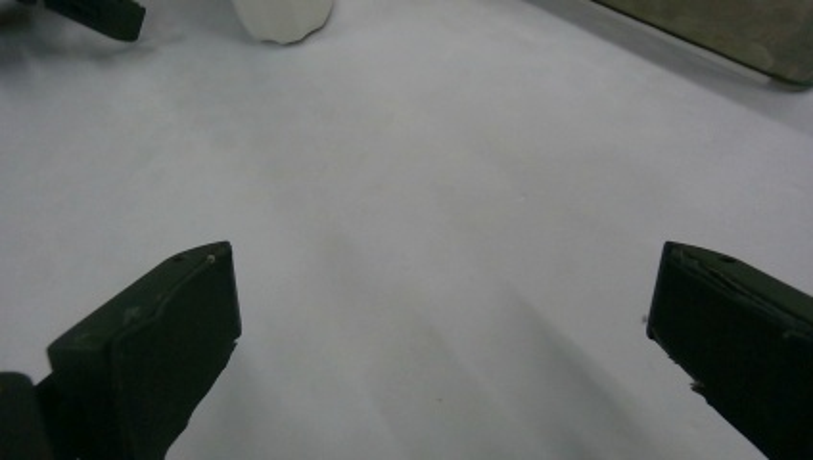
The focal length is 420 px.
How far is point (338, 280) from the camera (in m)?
0.144
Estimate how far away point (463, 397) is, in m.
0.120
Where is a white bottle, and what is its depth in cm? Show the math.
Position in the image: (280, 22)
Edge pixels: (242, 22), (325, 22)
Apparent size = 325 - 242 = 83 px
True size ~ 4.3 cm
Distance = focal length * true size / apparent size = 420 * 4.3 / 83 = 21.8 cm
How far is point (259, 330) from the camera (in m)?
0.137
